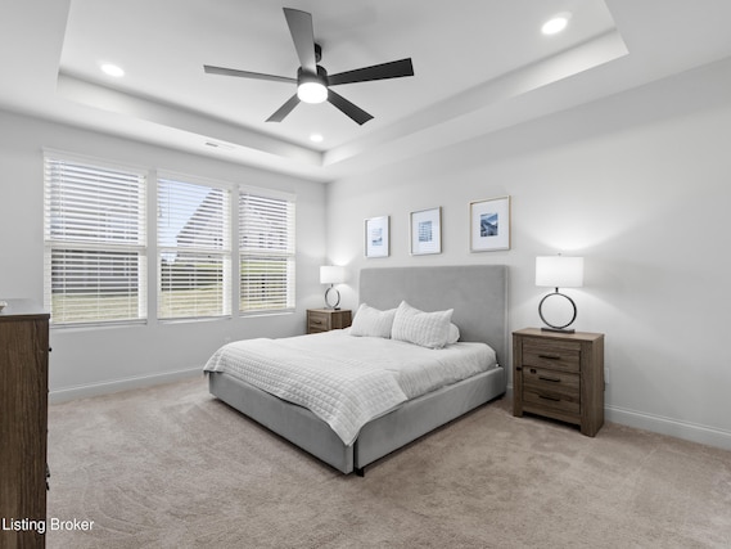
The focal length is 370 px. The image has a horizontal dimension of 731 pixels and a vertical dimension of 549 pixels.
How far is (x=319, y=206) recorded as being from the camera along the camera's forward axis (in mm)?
6002

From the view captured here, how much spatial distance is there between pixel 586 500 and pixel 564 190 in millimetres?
2568

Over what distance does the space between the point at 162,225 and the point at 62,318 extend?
54.0 inches

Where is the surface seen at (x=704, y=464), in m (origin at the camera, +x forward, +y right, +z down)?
(2.45, 2.20, 1.24)

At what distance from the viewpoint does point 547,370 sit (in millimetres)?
3127

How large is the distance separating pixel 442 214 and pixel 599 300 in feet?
6.19

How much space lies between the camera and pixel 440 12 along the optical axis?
2.47m

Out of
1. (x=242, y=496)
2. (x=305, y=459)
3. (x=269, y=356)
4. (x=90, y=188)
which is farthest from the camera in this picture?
(x=90, y=188)

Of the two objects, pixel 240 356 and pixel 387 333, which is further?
pixel 387 333

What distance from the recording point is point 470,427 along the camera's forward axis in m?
3.07

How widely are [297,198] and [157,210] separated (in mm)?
1993

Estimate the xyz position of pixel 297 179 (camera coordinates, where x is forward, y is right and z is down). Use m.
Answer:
(5.72, -1.04, -1.45)

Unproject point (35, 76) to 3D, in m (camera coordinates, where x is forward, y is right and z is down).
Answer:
(2.84, -2.52, -1.51)

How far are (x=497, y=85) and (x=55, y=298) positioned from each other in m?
4.66

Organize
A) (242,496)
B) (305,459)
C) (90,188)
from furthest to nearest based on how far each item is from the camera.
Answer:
(90,188) → (305,459) → (242,496)

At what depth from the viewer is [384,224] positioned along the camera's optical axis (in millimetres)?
5104

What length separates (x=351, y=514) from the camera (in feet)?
6.38

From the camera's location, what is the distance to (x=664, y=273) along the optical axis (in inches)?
116

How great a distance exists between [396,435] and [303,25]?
2.63m

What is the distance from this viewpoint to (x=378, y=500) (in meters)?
2.06

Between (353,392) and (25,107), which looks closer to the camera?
(353,392)

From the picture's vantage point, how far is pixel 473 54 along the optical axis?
9.59ft

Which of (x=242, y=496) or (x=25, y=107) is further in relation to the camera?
(x=25, y=107)
